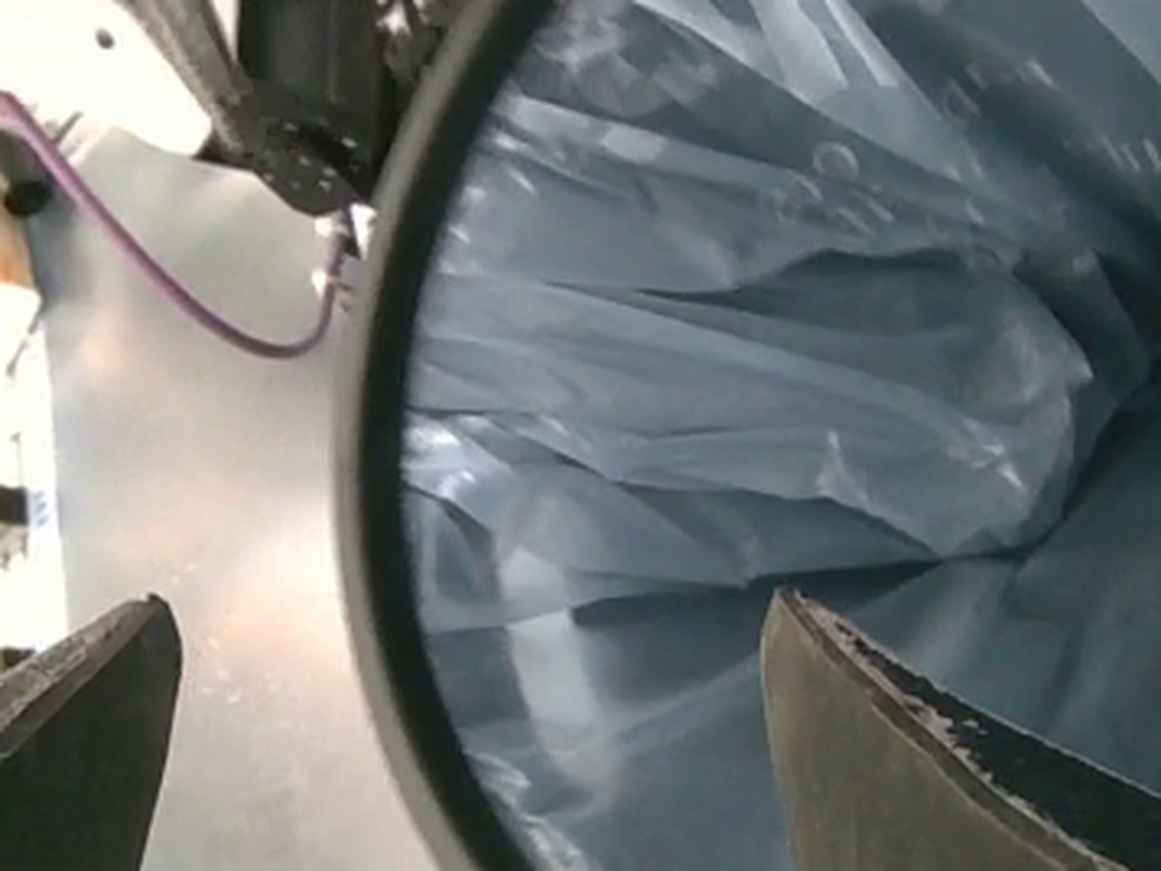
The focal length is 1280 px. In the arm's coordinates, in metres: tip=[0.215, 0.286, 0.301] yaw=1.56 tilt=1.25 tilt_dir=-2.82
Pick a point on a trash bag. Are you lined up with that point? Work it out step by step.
Trash bag: pixel (996, 238)
Spot straight below the gripper: (1010, 685)
Error right in the image ≈ 0.003 m
Error up in the image ≈ 0.098 m
Image right, in the arm's axes = (cos(yaw), sin(yaw)) = (cos(1.56), sin(1.56)) = (0.011, 1.000)
Image up, in the arm's axes = (-sin(yaw), cos(yaw)) = (-1.000, 0.011)
Move = error right × image right + error up × image up = 0.003 × (0.011, 1.000) + 0.098 × (-1.000, 0.011) = (-0.098, 0.004) m
New position = tip + move = (0.215, 0.286) + (-0.098, 0.004) = (0.117, 0.290) m
Length of the move = √((-0.098)² + 0.004²) = 0.098 m
Lined up (within 0.02 m)? 0.098 ≥ 0.02, so no
